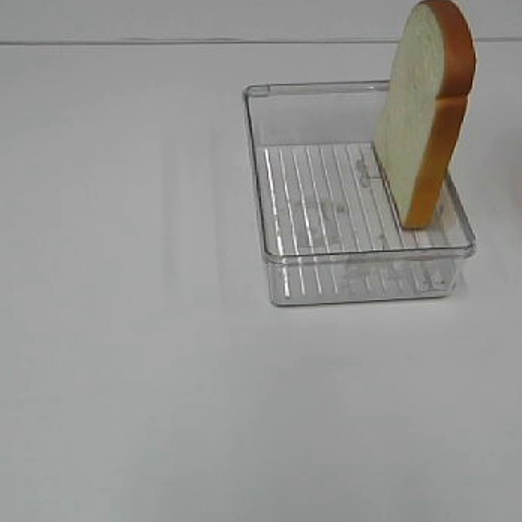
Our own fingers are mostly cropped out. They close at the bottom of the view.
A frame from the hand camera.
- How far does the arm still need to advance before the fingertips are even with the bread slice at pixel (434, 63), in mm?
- Around 382 mm to go.
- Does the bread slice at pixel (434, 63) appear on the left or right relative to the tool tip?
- Confirmed: right.
